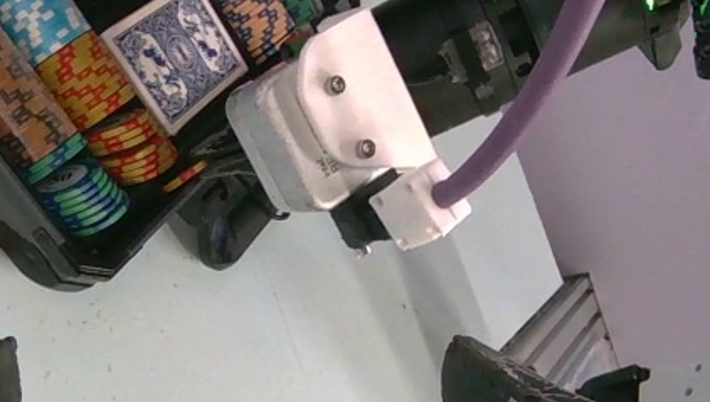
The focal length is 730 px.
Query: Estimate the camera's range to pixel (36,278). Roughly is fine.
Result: ~0.32 m
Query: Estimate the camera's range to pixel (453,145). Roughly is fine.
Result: ~0.70 m
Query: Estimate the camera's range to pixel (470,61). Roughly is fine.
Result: ~0.27 m
